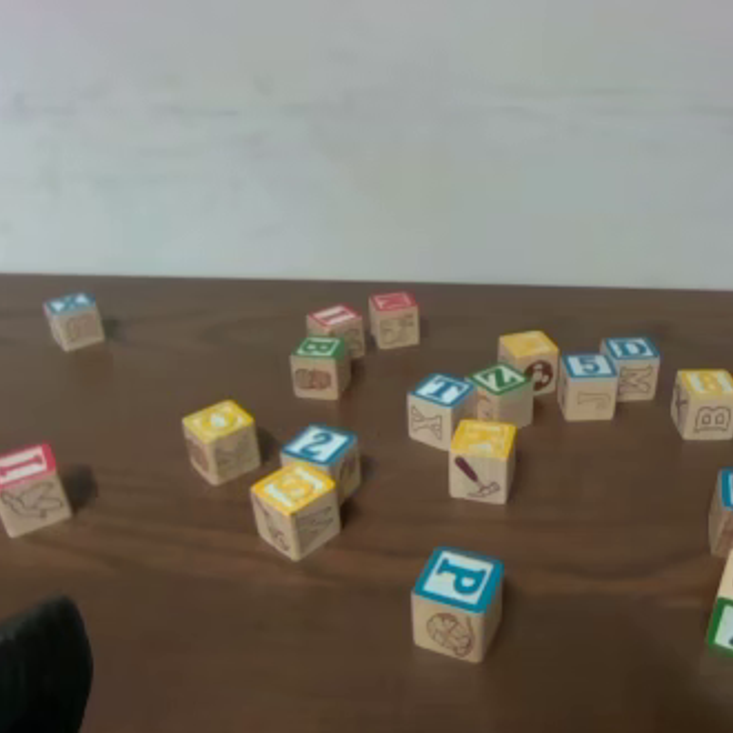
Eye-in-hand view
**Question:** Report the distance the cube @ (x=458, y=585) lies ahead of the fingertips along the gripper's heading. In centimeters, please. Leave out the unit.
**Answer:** 15.7

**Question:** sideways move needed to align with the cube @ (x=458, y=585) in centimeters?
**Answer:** 0.5 right

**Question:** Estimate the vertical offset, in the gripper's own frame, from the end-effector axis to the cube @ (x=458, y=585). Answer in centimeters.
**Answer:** 11.6 down

